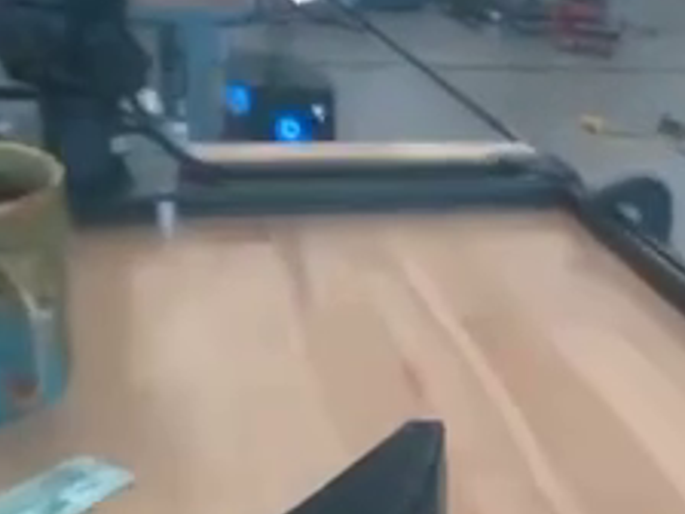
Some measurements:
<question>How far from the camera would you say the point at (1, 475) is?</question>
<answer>0.44 m</answer>
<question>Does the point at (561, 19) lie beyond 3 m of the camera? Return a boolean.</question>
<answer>true</answer>
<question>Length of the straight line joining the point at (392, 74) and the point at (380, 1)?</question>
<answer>0.77 m</answer>
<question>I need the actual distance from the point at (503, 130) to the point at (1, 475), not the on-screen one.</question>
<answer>3.65 m</answer>
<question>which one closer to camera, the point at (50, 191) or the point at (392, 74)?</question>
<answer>the point at (50, 191)</answer>
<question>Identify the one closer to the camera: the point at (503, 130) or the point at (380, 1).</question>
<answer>the point at (503, 130)</answer>
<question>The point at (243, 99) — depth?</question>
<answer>3.32 m</answer>
